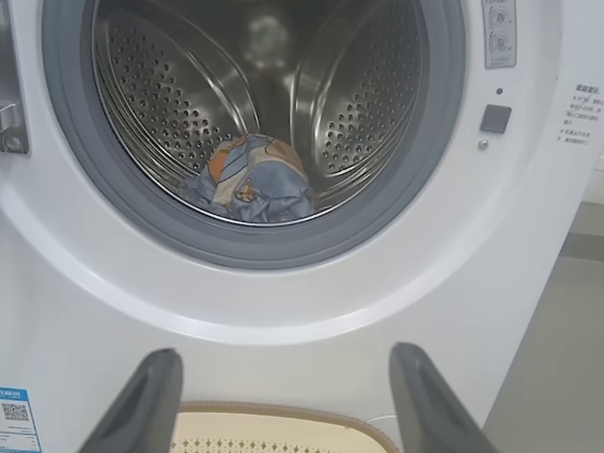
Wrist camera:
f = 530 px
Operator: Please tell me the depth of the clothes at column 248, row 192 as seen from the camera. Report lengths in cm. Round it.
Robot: 63 cm.
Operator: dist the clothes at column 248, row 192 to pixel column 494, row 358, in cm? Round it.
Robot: roughly 33 cm
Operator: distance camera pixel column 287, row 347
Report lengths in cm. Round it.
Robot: Looks like 52 cm.
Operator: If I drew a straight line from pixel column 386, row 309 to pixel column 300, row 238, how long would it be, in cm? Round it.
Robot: Straight line: 11 cm.
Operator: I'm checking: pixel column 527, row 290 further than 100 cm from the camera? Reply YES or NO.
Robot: NO
